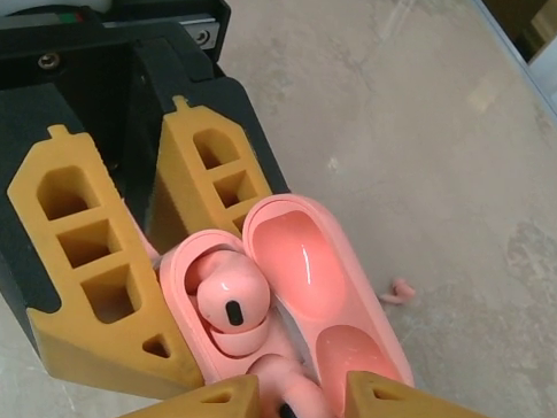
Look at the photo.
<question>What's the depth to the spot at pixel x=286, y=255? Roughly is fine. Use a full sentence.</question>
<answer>The depth of the spot at pixel x=286, y=255 is 10 cm.</answer>
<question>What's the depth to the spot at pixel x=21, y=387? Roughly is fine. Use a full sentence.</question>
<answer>The depth of the spot at pixel x=21, y=387 is 31 cm.</answer>
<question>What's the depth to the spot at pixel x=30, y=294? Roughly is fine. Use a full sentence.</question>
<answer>The depth of the spot at pixel x=30, y=294 is 9 cm.</answer>
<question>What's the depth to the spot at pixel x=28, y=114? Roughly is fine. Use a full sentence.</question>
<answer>The depth of the spot at pixel x=28, y=114 is 10 cm.</answer>
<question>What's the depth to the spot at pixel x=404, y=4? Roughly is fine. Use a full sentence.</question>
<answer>The depth of the spot at pixel x=404, y=4 is 64 cm.</answer>
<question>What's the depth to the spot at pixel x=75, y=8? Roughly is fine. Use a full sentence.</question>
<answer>The depth of the spot at pixel x=75, y=8 is 12 cm.</answer>
